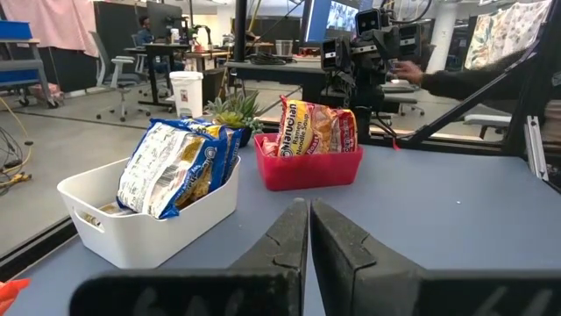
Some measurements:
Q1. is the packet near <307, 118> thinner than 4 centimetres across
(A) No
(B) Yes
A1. A

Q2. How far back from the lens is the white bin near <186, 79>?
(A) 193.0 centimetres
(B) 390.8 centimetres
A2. B

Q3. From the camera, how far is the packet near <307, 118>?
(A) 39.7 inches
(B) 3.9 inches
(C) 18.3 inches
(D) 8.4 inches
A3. C

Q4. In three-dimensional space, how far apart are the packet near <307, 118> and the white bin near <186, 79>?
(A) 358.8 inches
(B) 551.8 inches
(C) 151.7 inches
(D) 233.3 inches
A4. C

